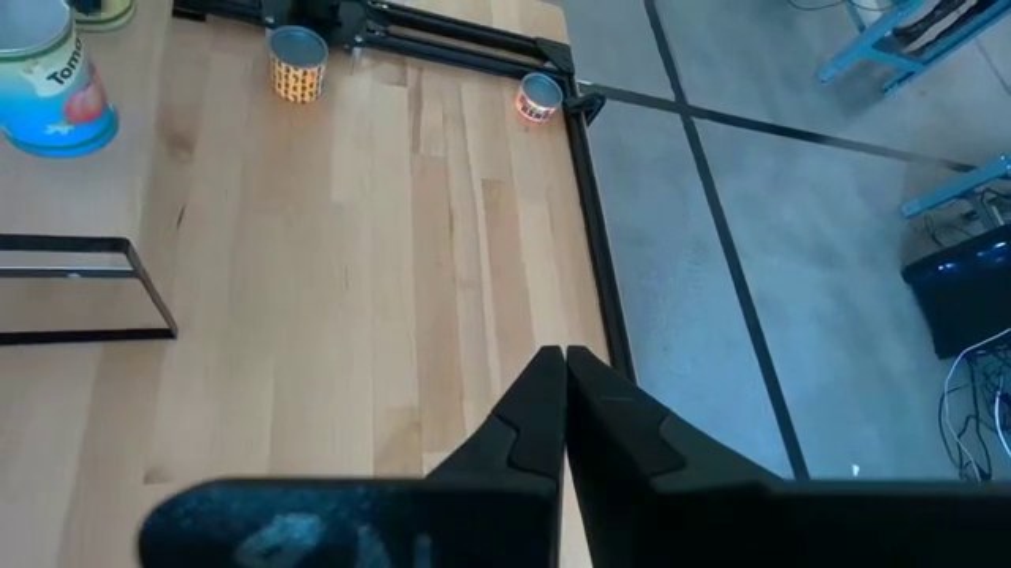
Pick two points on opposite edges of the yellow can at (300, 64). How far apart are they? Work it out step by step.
Physical span: about 6.1 cm
Edges: (270, 64), (326, 64)
Span in the image = 326 - 270 = 56 px
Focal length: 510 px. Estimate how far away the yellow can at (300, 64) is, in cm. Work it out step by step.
Depth = focal length * physical span / span in the image = 510 * 6.1 / 56 = 55.6 cm
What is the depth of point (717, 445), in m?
0.06
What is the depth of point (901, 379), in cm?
218.5
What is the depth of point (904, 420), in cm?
208.8
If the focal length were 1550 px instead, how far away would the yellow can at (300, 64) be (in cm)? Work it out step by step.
Depth = focal length * physical span / span in the image = 1550 * 6.1 / 56 = 168.8 cm
